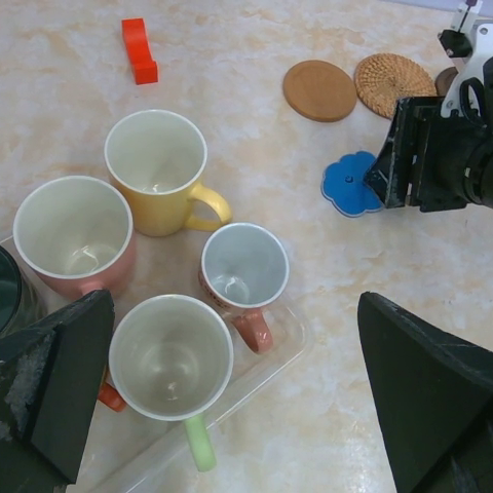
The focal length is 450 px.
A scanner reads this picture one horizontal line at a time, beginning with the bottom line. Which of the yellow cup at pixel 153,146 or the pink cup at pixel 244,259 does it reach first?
the pink cup
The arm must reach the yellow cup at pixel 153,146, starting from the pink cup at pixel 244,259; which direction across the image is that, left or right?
left
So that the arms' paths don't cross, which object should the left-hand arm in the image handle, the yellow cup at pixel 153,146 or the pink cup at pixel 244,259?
the yellow cup
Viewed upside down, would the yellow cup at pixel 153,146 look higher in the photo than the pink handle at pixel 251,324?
no
